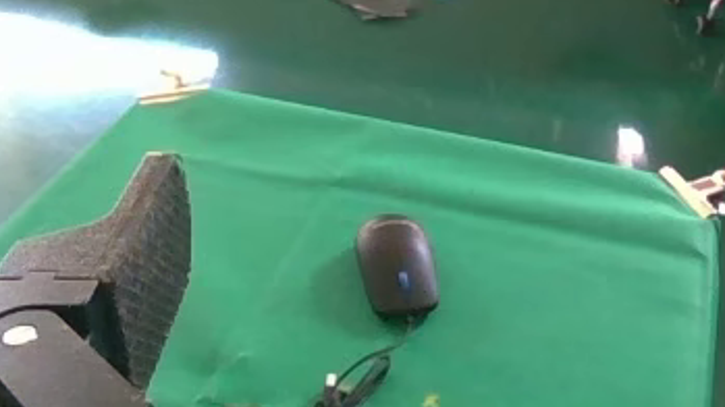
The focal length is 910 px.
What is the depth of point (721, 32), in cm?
262.0
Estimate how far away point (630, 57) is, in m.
2.48
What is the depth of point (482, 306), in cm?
68.9
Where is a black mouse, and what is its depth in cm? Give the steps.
Position in the image: (395, 266)
Edges: (385, 217), (410, 324)
Apparent size = √((410 - 385)² + (324 - 217)²) = 110 px
Physical size ≈ 8.4 cm
Depth = focal length · physical size / apparent size = 910 · 8.4 / 110 = 69.5 cm
